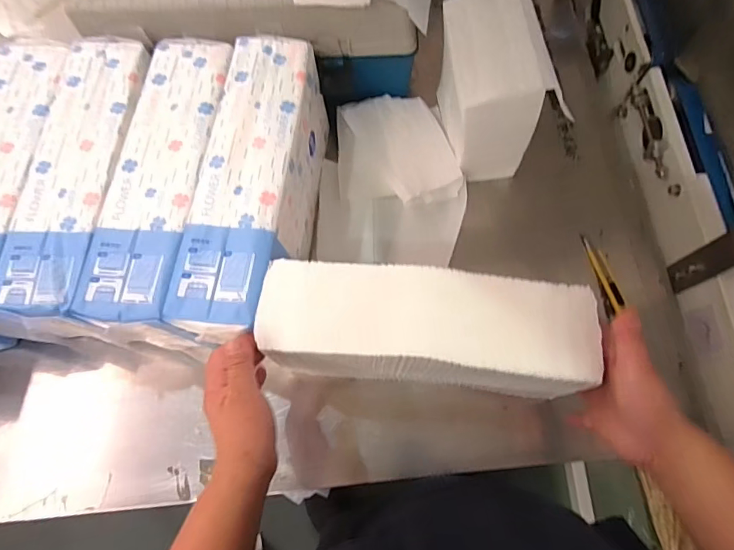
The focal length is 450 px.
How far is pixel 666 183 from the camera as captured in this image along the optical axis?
592mm

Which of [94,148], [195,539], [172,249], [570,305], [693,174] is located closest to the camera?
[195,539]

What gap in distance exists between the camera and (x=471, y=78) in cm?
46.9

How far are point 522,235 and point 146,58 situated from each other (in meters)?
0.50

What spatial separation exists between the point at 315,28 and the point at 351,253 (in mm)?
273

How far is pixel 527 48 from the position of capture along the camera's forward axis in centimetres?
45.0

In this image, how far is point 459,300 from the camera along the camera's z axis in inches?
15.65

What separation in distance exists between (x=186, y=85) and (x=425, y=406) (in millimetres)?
450

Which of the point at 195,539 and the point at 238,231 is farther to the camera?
the point at 238,231

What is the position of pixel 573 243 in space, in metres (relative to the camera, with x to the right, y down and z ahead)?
(0.268, -0.041, 0.565)

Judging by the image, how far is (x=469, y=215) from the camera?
1.921 ft

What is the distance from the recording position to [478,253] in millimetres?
576

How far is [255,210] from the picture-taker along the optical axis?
43.7cm

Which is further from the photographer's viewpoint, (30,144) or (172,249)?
(30,144)

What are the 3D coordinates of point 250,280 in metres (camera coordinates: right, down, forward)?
(-0.107, 0.005, 0.416)

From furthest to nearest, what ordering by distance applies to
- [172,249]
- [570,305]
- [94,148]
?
[94,148]
[172,249]
[570,305]

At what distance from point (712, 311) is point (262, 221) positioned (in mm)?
548

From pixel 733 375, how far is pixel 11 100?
883 mm

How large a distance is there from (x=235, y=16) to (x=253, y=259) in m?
0.30

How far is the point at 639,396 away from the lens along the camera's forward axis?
345 millimetres

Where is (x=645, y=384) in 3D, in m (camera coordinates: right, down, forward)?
(0.217, 0.085, 0.342)

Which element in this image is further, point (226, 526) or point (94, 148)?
point (94, 148)

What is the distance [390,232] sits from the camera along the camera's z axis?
0.59 m
